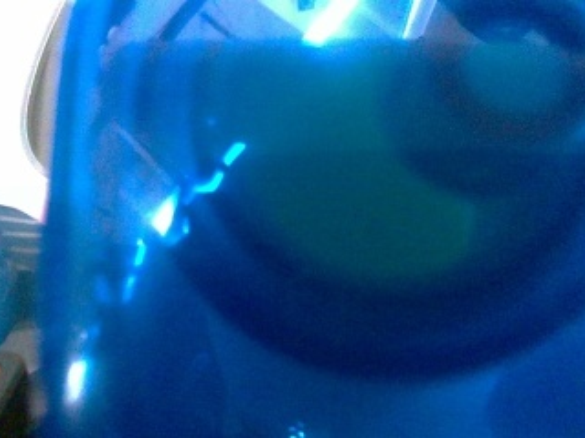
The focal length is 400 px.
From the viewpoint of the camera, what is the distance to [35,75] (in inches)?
6.40

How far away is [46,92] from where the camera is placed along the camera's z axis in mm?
170

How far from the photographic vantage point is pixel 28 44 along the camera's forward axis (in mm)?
210

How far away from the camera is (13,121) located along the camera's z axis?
0.202 m
